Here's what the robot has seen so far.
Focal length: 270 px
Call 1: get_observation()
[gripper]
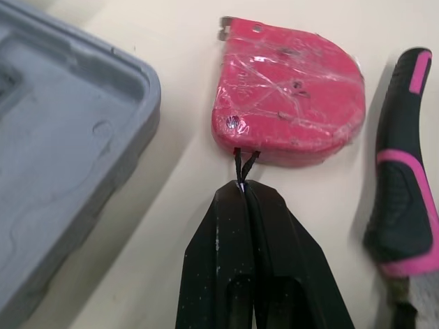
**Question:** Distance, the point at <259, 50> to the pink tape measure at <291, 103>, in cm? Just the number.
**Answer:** 2.7

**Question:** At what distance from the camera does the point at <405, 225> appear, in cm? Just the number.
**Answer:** 8.9

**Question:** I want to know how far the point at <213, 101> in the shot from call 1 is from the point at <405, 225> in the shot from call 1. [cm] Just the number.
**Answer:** 8.6

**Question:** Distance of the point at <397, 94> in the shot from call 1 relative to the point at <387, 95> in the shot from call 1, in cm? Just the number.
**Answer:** 0.5

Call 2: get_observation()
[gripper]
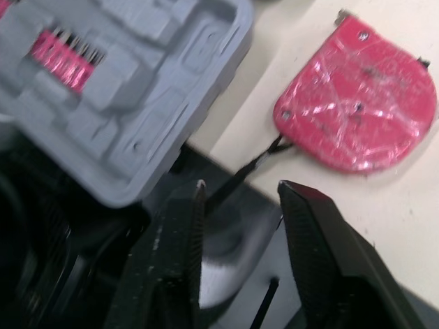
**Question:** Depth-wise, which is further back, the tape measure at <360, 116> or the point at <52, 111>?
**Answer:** point at <52, 111>

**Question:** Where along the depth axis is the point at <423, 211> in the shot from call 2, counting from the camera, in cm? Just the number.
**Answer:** 12.0

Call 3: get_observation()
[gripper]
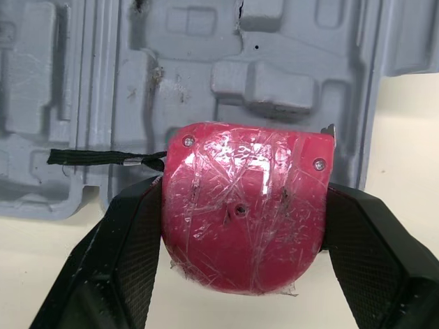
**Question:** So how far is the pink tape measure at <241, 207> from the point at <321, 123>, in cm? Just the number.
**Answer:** 6.8

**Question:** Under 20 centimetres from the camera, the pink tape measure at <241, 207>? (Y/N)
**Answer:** Y.

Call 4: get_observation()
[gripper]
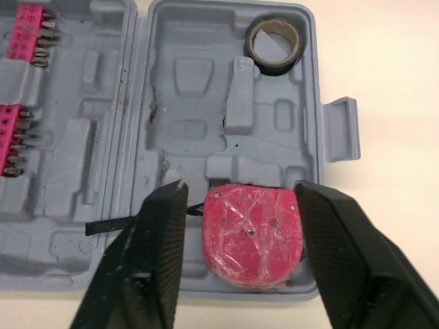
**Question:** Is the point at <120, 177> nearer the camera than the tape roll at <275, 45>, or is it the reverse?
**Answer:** point at <120, 177>

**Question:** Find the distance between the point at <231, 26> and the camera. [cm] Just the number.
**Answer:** 20.5

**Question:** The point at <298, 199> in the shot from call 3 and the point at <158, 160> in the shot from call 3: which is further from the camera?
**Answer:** point at <158, 160> in the shot from call 3

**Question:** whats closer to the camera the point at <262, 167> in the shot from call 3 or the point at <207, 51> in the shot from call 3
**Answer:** point at <262, 167> in the shot from call 3

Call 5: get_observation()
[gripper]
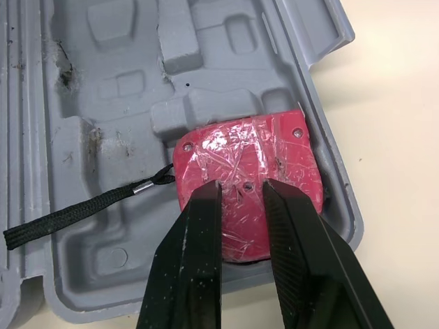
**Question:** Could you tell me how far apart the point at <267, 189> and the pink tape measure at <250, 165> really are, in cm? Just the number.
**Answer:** 1.3

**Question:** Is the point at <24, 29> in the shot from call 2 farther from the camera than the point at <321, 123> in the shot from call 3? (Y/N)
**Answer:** Y.

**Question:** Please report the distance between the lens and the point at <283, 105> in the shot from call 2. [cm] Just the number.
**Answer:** 12.5

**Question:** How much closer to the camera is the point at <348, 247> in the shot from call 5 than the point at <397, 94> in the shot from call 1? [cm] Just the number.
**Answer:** 4.8

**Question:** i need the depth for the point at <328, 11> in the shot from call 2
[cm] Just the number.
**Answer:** 13.5

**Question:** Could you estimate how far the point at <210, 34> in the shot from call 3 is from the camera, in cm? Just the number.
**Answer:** 13.2

